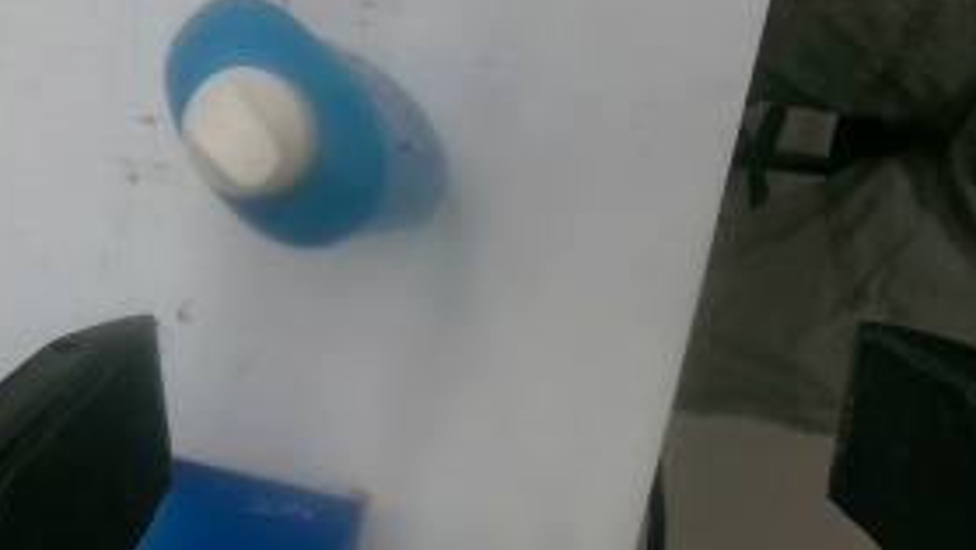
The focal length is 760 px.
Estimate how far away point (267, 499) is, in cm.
39.0
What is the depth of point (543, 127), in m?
0.361
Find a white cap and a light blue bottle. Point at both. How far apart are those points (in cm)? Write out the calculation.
White cap: pixel (246, 113), depth ≈ 18.6 cm
Light blue bottle: pixel (309, 138), depth ≈ 19.5 cm
Difference in the image plane ≈ 1.5 cm
Depth difference = 19.5 − 18.6 = 0.9 cm
Total distance = √(difference in the image plane² + depth difference²) = √(1.5² + 0.9²) = 1.7 cm
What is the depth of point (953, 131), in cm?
46.7
